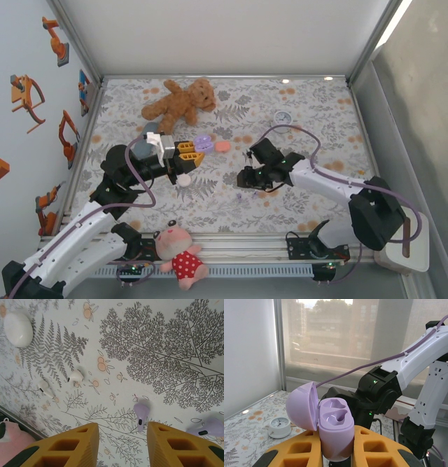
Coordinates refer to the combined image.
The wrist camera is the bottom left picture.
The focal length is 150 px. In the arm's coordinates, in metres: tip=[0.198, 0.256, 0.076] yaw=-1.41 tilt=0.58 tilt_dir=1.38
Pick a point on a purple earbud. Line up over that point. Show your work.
Purple earbud: at (140, 413)
Where the gripper would land: (157, 395)
Offset right in the image ≈ -0.011 m
Offset up in the image ≈ -0.017 m
Image right, in the arm's axes = (cos(yaw), sin(yaw)) = (cos(-1.41), sin(-1.41)) = (0.160, -0.987)
Image up, in the arm's axes = (-sin(yaw), cos(yaw)) = (0.987, 0.160)
Move = offset right × image right + offset up × image up = -0.011 × (0.160, -0.987) + (-0.017) × (0.987, 0.160) = (-0.019, 0.008) m
New position = tip + move = (0.198, 0.256) + (-0.019, 0.008) = (0.179, 0.264) m
Distance to move = √((-0.019)² + 0.008²) = 0.021 m
Lined up before moving (within 0.02 m)? 0.021 ≥ 0.02, so no
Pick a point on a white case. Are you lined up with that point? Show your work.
White case: at (17, 329)
Where the gripper would land: (157, 395)
Offset right in the image ≈ -0.196 m
Offset up in the image ≈ 0.066 m
Image right, in the arm's axes = (cos(yaw), sin(yaw)) = (cos(-1.41), sin(-1.41)) = (0.160, -0.987)
Image up, in the arm's axes = (-sin(yaw), cos(yaw)) = (0.987, 0.160)
Move = offset right × image right + offset up × image up = -0.196 × (0.160, -0.987) + 0.066 × (0.987, 0.160) = (0.034, 0.204) m
New position = tip + move = (0.198, 0.256) + (0.034, 0.204) = (0.232, 0.460) m
Distance to move = √(0.034² + 0.204²) = 0.207 m
Lined up (within 0.02 m)? 0.207 ≥ 0.02, so no
